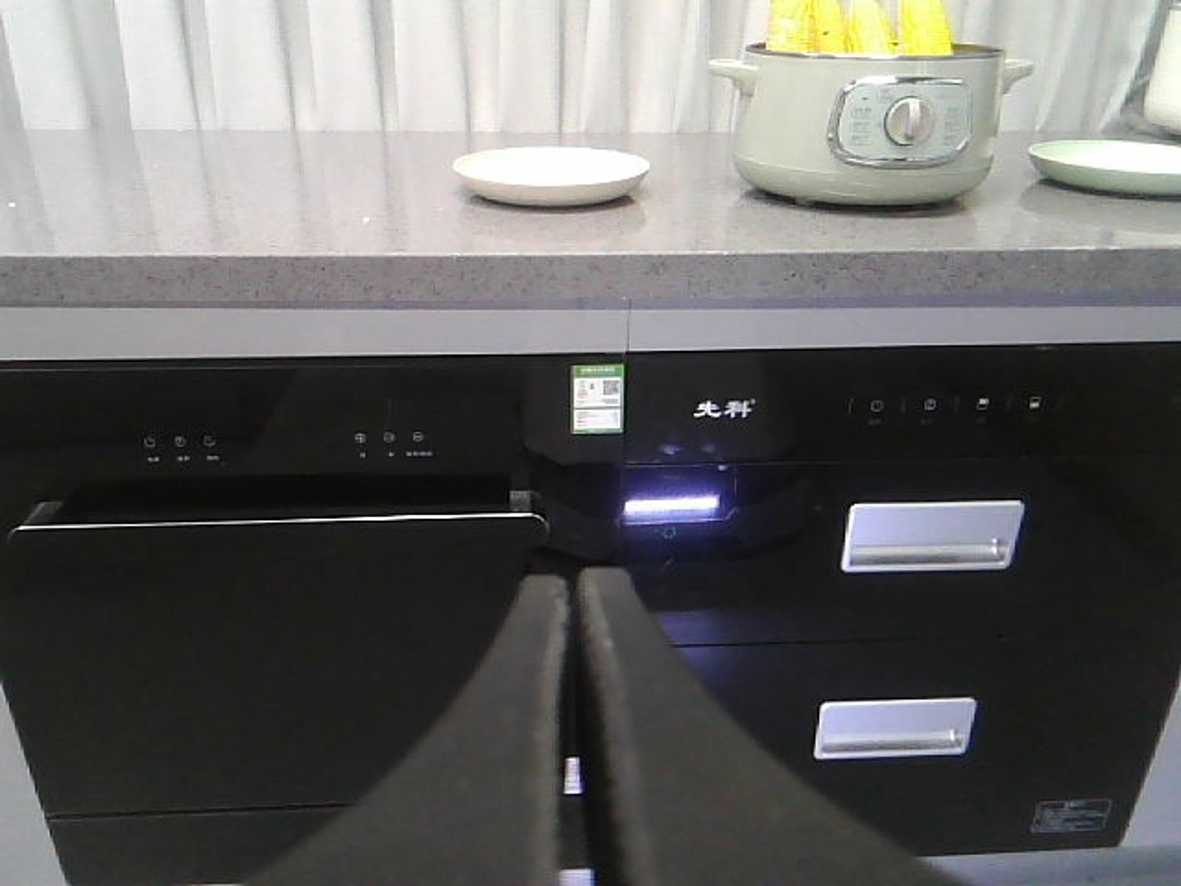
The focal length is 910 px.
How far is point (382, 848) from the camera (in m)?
0.062
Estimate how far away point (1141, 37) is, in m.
1.262
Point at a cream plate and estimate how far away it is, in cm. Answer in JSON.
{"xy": [580, 185], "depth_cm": 82.7}
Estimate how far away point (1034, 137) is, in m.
1.240
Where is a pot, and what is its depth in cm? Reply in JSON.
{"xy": [868, 130], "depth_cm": 78.3}
